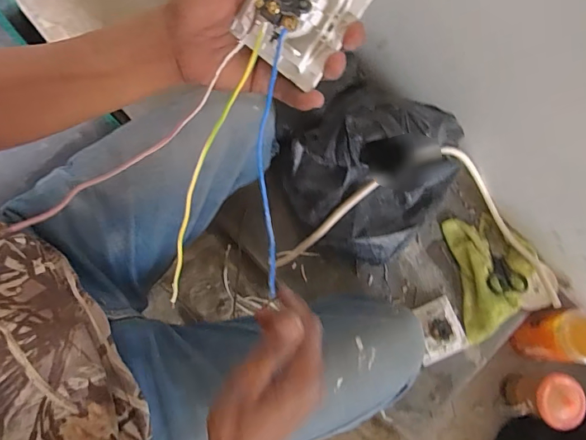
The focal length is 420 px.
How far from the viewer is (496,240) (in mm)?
737

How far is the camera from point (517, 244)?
2.349ft

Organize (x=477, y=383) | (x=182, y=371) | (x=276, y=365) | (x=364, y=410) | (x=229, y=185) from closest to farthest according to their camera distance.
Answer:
(x=276, y=365) → (x=182, y=371) → (x=364, y=410) → (x=229, y=185) → (x=477, y=383)

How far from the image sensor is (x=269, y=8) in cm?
26.5

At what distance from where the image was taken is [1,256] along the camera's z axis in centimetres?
33.4

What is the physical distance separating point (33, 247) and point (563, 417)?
2.509 ft

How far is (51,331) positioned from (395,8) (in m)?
0.569

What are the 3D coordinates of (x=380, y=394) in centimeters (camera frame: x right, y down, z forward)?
(11.1, 22.3, 52.6)

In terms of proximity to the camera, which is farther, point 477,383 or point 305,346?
point 477,383

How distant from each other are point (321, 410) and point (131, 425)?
0.695 ft

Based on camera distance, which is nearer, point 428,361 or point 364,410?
point 364,410

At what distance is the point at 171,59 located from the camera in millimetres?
315

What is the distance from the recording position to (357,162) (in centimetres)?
52.4

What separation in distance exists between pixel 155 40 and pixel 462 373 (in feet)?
2.132

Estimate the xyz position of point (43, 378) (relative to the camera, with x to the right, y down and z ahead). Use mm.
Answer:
(-195, 124, 318)

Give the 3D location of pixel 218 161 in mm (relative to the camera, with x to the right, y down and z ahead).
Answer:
(-100, -78, 565)

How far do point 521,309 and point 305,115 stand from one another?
19.32 inches

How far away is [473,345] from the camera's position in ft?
2.234

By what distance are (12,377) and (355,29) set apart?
1.103ft

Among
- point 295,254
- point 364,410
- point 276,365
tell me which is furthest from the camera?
point 295,254

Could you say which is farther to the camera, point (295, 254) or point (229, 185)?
point (295, 254)

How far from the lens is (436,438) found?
73.2cm

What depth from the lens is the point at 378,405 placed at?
0.531m
